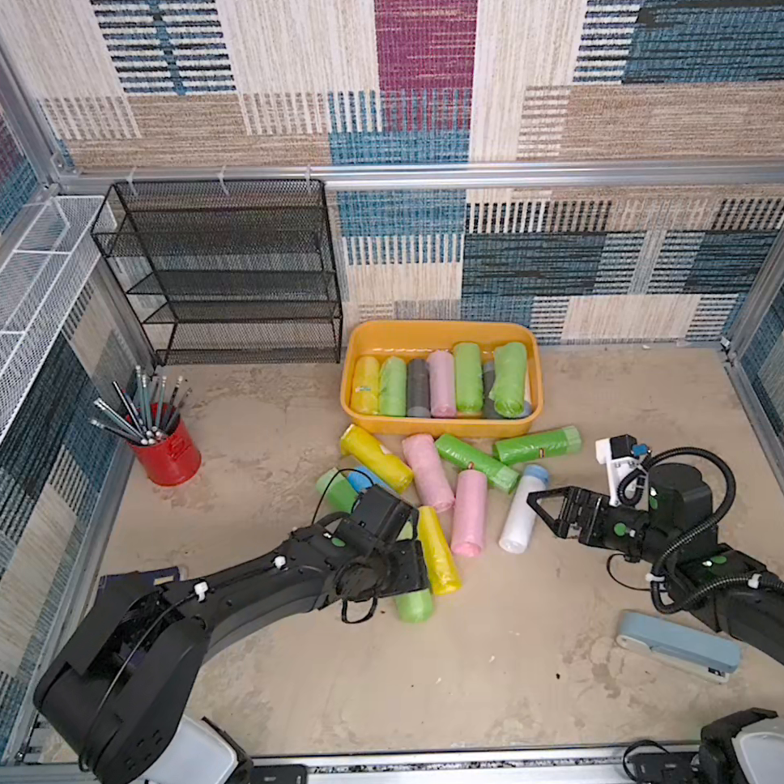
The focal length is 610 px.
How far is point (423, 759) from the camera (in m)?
0.799
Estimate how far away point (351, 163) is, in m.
0.956
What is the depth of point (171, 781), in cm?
55.6
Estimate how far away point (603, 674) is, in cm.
84.7
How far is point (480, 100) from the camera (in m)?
0.889
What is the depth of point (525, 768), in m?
0.788
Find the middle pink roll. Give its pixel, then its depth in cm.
(470, 486), 99.4 cm
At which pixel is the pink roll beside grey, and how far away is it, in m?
(441, 361), 1.144 m
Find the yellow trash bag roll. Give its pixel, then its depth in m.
(366, 379), 1.130 m
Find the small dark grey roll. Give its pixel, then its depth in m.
(418, 371), 1.144 m
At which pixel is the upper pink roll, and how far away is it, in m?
(435, 489), 0.997 m
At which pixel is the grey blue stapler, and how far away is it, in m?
(713, 658), 0.796 m
